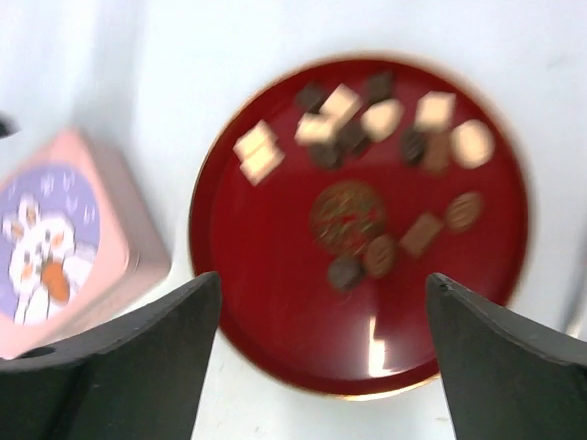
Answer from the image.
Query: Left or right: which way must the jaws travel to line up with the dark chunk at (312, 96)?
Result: Left
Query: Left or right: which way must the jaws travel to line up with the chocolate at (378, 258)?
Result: Right
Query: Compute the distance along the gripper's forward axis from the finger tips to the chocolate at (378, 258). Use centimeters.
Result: About 11.0 centimeters
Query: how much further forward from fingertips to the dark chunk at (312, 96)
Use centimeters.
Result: About 25.5 centimeters
